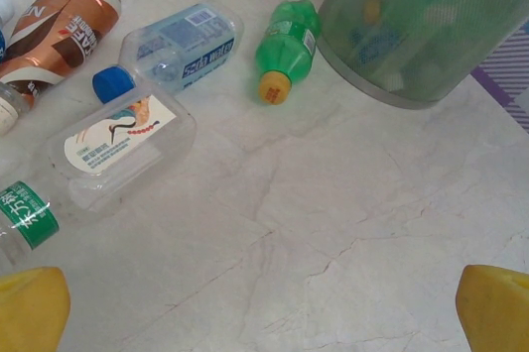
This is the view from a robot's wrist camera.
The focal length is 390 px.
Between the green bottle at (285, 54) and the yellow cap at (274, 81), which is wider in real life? green bottle
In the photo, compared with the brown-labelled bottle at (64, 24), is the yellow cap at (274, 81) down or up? down
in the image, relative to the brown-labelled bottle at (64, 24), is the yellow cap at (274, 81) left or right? right
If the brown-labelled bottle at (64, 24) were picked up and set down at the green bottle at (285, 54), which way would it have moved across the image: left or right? right
